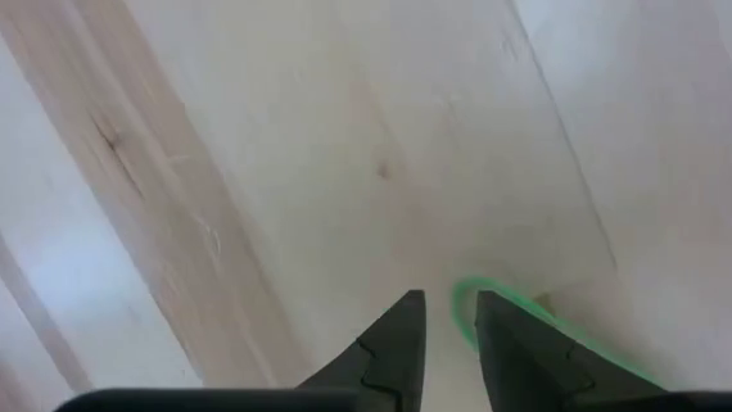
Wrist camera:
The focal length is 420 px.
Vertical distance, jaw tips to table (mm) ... 17
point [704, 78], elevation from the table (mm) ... 0
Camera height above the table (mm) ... 121
